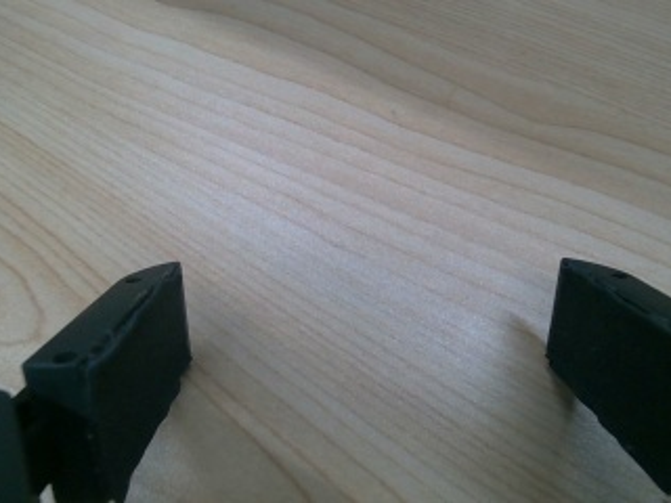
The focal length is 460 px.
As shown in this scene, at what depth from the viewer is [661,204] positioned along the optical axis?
0.12 metres

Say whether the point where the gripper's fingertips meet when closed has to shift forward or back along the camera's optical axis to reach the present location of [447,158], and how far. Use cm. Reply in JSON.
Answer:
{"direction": "forward", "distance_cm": 1.9}

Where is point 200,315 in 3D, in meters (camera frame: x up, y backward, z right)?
(-0.015, -0.108, -0.032)

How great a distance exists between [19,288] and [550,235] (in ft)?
0.44

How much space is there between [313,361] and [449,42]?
11.8 centimetres

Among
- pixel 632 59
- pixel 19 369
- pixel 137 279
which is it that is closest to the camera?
pixel 137 279

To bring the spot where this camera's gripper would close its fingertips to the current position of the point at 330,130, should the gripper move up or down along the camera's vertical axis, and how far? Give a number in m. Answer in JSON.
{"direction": "up", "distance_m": 0.042}

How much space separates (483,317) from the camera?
108 mm

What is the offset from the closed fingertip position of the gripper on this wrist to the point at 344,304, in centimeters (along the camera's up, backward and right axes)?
(-0.6, 0.3, -0.5)

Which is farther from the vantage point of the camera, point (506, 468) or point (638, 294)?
point (506, 468)

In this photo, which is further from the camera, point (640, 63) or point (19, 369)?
point (640, 63)

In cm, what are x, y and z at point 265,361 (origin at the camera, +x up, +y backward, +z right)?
(-2.5, -10.2, -1.6)

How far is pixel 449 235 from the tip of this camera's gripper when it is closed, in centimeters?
2.5

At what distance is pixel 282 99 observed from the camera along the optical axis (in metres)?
0.14

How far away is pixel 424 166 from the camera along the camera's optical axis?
0.13 m

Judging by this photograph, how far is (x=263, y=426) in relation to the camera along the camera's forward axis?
9.6 cm

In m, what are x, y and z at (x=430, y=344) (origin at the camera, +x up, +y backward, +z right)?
(-0.021, -0.105, 0.022)

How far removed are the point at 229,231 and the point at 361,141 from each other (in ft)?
0.15

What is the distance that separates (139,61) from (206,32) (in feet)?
0.08

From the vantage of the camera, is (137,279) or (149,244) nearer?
(137,279)

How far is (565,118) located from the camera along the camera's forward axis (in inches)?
5.46

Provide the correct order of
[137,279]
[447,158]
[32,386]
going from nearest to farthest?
[32,386] < [137,279] < [447,158]

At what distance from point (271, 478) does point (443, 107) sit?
11.2 cm

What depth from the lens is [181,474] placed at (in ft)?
0.30

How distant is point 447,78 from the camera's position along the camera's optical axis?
0.15 m

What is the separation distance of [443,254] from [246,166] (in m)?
0.06

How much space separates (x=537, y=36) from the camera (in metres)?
0.16
